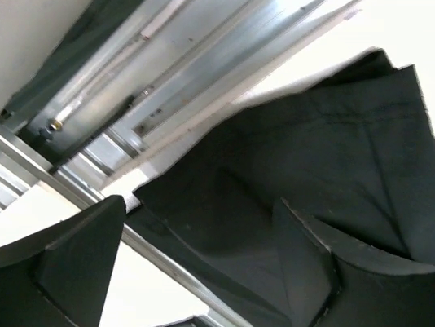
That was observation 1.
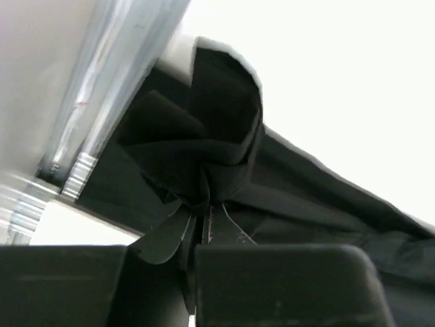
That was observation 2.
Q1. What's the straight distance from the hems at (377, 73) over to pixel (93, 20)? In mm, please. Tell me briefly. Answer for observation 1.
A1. About 167 millimetres apart.

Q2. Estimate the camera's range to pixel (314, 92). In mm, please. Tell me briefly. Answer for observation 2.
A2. 235 millimetres.

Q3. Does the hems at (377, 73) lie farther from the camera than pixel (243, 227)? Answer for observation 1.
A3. nope

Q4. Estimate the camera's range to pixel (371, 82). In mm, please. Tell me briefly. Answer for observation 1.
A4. I'd say 152 millimetres.

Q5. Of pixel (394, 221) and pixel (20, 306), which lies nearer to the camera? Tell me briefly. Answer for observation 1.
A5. Looks like pixel (20, 306).

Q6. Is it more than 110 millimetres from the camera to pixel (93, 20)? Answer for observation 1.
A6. yep

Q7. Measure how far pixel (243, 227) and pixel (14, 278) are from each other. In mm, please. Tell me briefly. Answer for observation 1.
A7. Approximately 164 millimetres.

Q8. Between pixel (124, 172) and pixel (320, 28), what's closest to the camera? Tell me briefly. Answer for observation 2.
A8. I'd say pixel (320, 28).

